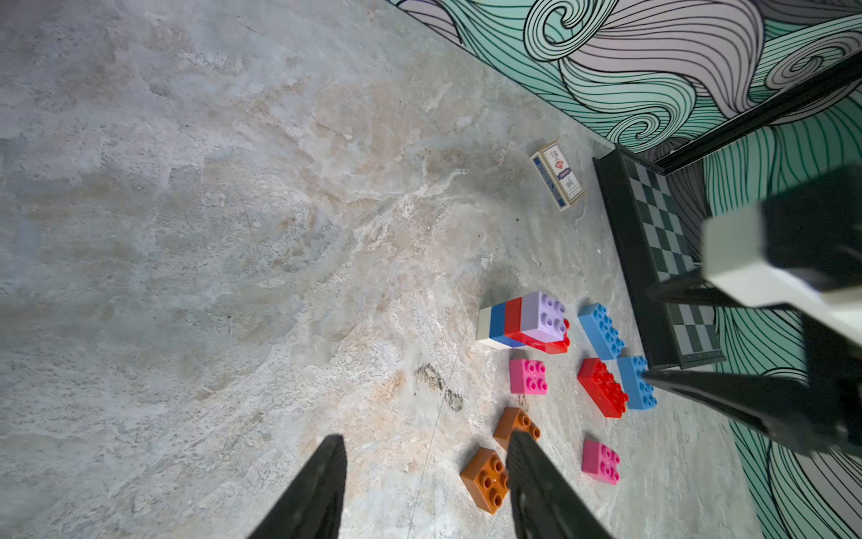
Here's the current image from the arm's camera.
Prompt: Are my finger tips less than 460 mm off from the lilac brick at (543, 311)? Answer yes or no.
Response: yes

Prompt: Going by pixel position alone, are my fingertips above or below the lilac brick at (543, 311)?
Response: below

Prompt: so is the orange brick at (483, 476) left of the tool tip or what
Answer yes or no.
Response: no

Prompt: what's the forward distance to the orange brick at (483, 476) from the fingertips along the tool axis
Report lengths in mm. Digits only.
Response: 90

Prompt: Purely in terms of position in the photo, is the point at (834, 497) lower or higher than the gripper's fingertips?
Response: lower

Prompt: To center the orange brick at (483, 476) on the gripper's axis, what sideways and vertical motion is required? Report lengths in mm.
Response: right 48; down 164

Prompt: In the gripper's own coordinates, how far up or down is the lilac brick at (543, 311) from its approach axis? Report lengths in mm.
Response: down 56

